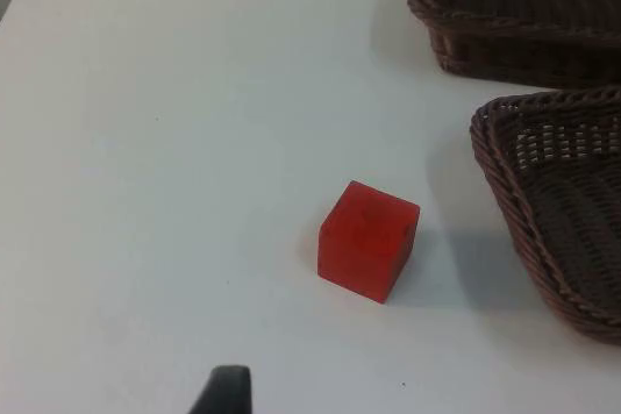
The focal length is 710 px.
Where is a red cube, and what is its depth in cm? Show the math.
Location: (369, 241)
Edge pixels: (345, 287), (385, 193)
Apparent size = sqrt((385 - 345)**2 + (287 - 193)**2) = 102 px
Actual size ~ 6.6 cm
Distance from the camera = focal length * actual size / apparent size = 710 * 6.6 / 102 = 45.9 cm
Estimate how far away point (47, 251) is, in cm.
49.3
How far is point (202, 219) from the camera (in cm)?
51.0
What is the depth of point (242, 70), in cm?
61.7
